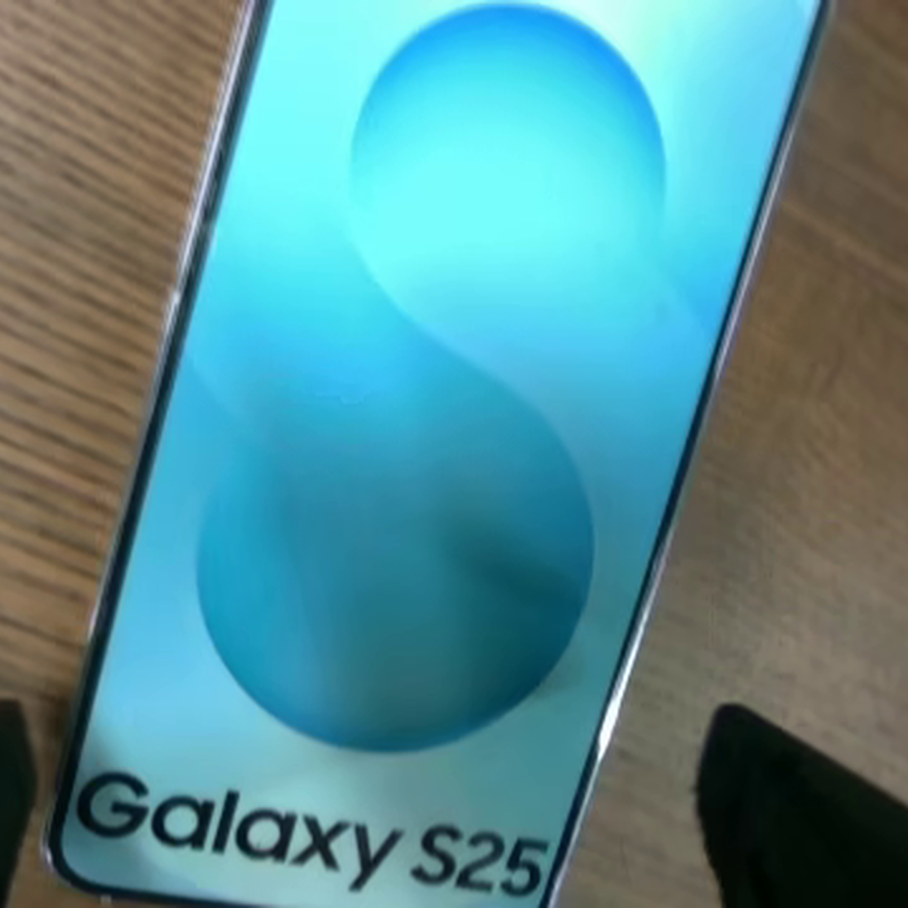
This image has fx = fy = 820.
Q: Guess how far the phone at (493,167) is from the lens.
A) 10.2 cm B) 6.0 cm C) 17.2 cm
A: A
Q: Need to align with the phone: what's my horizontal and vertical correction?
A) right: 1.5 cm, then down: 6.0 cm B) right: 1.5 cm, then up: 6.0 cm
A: B
